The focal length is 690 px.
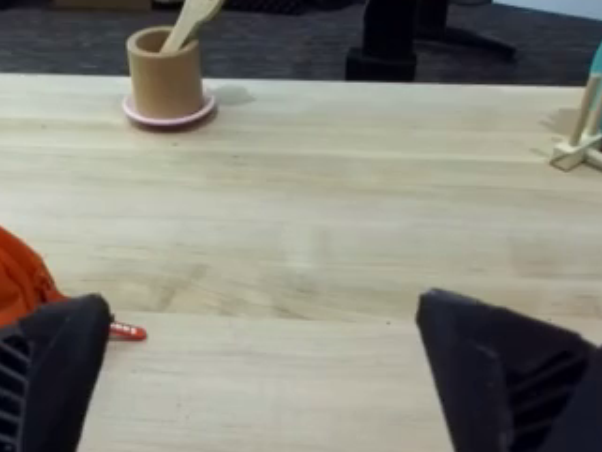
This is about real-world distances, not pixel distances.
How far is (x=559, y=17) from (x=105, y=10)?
2041 millimetres

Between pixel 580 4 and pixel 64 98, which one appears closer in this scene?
pixel 64 98

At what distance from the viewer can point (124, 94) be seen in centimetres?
61.6

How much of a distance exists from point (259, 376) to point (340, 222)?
0.480ft

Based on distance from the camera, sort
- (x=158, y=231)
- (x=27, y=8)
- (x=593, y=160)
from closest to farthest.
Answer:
(x=158, y=231) → (x=593, y=160) → (x=27, y=8)

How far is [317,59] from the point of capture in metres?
2.761

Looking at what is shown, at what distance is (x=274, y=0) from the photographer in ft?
10.355

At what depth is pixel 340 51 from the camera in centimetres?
283.1

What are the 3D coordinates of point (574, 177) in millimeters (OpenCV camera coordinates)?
(202, -36, 524)

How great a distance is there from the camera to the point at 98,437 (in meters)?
0.327

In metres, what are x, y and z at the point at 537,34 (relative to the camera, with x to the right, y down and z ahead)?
(0.968, -0.787, 2.934)

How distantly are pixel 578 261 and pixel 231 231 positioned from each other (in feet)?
0.734

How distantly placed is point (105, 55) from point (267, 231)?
2592 millimetres

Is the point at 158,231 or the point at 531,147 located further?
the point at 531,147

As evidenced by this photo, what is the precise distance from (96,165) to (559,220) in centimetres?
33.8

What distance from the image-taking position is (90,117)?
581 millimetres

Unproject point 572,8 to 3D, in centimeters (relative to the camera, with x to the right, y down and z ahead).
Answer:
(116.9, -93.8, 308.9)

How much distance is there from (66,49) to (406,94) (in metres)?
2.576

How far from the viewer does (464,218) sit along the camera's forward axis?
1.574 ft

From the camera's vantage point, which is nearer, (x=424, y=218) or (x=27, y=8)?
(x=424, y=218)

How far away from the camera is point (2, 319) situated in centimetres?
34.1

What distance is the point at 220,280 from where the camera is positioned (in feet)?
1.382

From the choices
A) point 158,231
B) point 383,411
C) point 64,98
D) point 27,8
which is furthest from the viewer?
point 27,8
